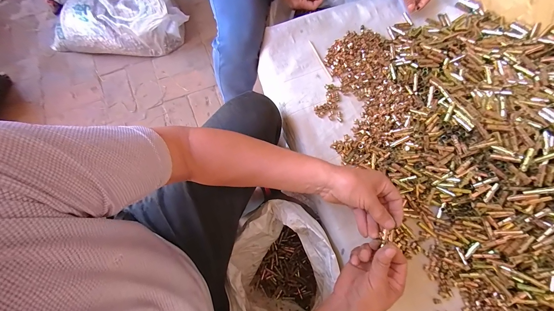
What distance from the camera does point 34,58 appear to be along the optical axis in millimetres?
1000

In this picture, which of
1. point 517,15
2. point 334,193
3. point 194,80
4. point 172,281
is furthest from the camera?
point 194,80

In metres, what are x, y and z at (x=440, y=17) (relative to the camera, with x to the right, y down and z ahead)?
(0.433, -0.367, 0.636)

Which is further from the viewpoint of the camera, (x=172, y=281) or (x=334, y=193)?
(x=334, y=193)

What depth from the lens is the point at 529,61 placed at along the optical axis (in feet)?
1.619

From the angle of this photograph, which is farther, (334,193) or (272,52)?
(272,52)

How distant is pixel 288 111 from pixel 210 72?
64.2cm

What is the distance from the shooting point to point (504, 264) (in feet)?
1.429

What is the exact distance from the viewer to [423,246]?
18.52 inches

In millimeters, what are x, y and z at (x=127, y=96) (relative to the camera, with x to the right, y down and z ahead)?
(-613, -243, 979)

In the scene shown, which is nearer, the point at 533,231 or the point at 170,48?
the point at 533,231

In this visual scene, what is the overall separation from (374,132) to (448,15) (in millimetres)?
422

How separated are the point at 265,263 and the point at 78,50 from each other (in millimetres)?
1111

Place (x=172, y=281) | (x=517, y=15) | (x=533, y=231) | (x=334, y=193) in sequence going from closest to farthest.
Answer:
(x=172, y=281) < (x=334, y=193) < (x=533, y=231) < (x=517, y=15)

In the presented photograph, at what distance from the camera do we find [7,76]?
97.5cm

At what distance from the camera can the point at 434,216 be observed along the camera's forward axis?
0.479 metres

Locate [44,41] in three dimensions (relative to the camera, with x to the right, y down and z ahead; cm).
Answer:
(-100.1, -49.1, 102.9)

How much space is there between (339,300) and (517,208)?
366mm

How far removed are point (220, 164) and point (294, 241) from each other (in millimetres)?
468

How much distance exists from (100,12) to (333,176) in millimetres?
1108

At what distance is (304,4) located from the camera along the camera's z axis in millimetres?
621

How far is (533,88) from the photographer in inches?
18.20

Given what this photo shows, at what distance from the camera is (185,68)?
1.020m
